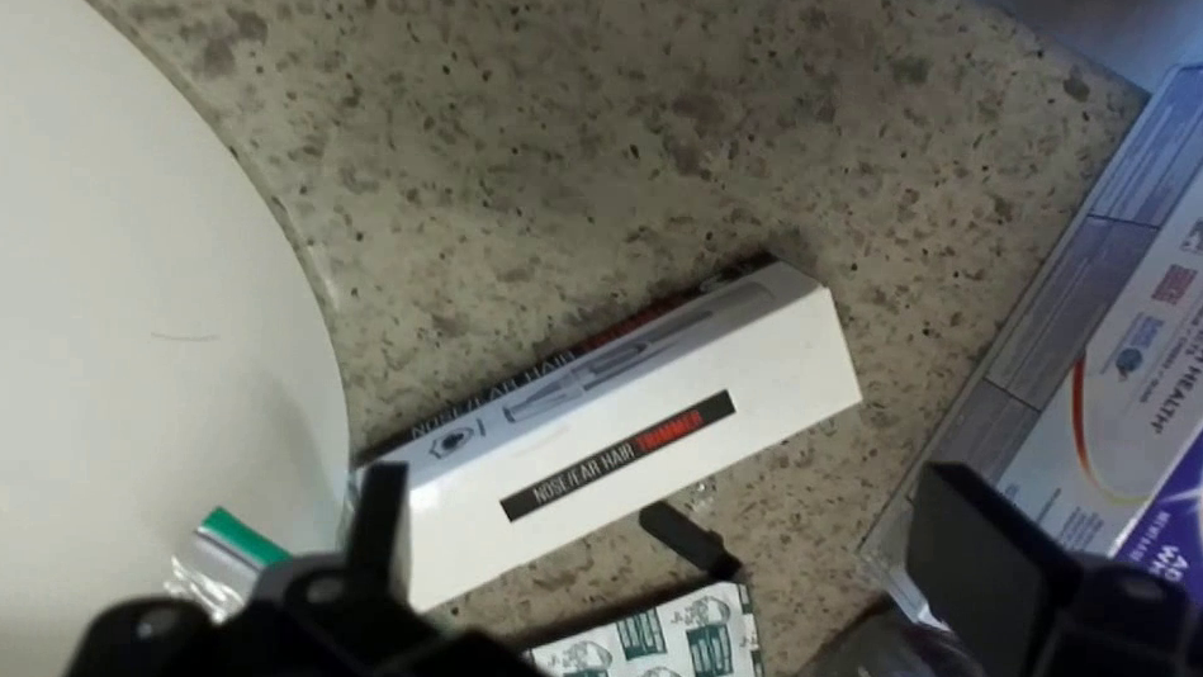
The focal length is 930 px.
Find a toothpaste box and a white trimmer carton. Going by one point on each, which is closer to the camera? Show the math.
Toothpaste box: pixel (1185, 326), depth ≈ 25.6 cm
White trimmer carton: pixel (628, 453), depth ≈ 28.2 cm
Compare the depths: 25.6 < 28.2
Closer to the camera: toothpaste box
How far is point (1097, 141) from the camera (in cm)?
31.5
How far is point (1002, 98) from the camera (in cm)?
30.5
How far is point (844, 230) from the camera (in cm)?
31.3
